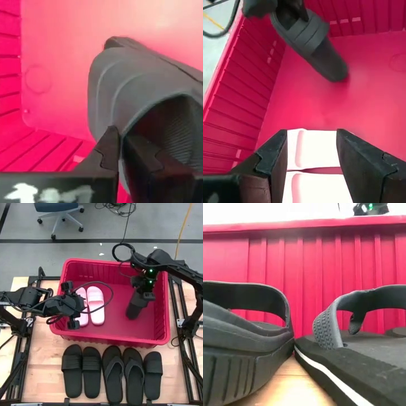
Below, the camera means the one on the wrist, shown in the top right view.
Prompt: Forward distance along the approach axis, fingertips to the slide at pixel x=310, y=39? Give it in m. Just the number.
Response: 0.305

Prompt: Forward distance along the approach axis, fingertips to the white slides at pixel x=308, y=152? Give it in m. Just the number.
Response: 0.268

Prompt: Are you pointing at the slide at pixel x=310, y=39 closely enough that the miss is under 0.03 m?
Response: No.

